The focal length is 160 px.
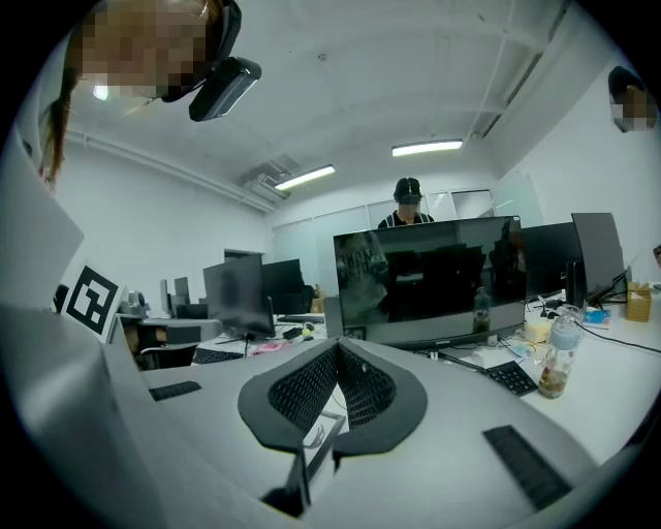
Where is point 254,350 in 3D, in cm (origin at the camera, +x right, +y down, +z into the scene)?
(-39.0, 41.8, 63.6)

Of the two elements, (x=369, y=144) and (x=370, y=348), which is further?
(x=369, y=144)

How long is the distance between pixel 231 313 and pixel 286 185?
269.4 cm

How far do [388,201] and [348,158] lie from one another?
54.57 inches

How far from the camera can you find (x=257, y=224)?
3.655 meters

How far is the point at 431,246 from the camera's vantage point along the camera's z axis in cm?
39.7

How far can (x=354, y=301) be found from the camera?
0.462 m

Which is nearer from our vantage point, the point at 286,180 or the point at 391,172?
the point at 286,180

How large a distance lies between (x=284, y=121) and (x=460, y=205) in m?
3.537

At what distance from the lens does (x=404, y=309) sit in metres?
0.421

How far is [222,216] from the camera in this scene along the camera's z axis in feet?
9.074

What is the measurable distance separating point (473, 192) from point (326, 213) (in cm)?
315.3

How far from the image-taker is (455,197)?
251.8cm

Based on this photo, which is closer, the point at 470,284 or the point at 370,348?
the point at 370,348

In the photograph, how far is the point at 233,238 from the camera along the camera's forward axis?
300.1 cm

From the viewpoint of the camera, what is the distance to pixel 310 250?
3501mm

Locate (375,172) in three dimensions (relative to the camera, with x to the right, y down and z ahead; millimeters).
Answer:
(828, -1938, 2988)
